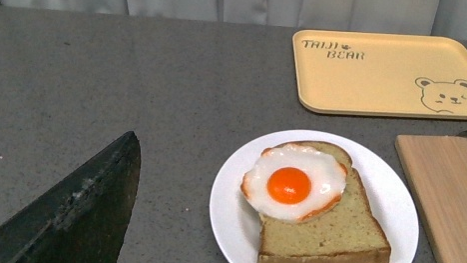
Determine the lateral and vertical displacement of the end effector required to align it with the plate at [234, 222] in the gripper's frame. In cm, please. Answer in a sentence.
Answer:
To center the plate at [234, 222] on the tool axis, the gripper moves 4.0 cm to the left and 23.5 cm down.
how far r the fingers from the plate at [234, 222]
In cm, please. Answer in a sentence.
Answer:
Distance from the claw tips to the plate at [234, 222] is estimated at 29.4 cm.
